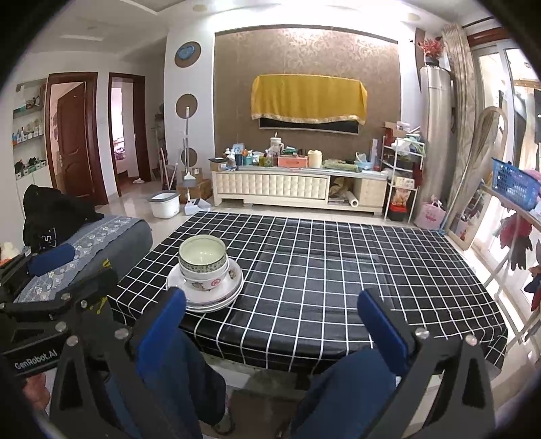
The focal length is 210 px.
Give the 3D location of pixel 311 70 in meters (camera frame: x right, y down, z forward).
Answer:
(0.394, -1.558, 1.561)

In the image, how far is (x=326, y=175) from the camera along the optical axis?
5.652 ft

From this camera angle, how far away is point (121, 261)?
658mm

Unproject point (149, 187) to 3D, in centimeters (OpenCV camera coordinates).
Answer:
(-188.6, -64.0, 276.6)

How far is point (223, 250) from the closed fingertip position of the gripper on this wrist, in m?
0.296

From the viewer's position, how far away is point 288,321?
37.7 cm

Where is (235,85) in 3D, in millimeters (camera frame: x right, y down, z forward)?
(-364, -1489, 1741)

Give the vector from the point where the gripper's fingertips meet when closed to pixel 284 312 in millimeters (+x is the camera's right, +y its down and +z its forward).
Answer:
(26, 134, 270)

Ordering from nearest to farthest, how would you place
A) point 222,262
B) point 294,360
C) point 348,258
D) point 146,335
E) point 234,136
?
point 146,335
point 294,360
point 222,262
point 348,258
point 234,136

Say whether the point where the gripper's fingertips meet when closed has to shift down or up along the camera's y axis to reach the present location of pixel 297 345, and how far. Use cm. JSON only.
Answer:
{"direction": "down", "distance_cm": 17.2}

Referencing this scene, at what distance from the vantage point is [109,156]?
7.016 feet

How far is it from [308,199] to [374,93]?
1319 mm

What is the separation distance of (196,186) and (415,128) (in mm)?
2373

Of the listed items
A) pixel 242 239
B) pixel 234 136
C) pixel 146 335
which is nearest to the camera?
pixel 146 335

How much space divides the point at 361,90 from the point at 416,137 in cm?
68.0

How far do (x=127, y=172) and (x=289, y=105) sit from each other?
11.493 ft

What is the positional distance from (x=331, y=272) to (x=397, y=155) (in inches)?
61.16

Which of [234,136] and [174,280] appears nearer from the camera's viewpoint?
[174,280]

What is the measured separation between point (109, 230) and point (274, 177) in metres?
1.402

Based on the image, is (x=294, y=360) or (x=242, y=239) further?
(x=242, y=239)

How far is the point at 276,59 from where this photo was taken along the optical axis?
156.0 centimetres

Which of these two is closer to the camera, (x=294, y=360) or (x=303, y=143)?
(x=294, y=360)

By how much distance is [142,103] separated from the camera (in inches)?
99.83

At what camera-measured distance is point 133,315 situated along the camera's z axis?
378 mm

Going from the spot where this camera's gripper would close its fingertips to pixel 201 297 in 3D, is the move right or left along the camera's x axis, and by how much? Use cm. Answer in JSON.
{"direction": "left", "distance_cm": 14.7}

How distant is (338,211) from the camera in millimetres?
1890

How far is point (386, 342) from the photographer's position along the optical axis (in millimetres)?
81
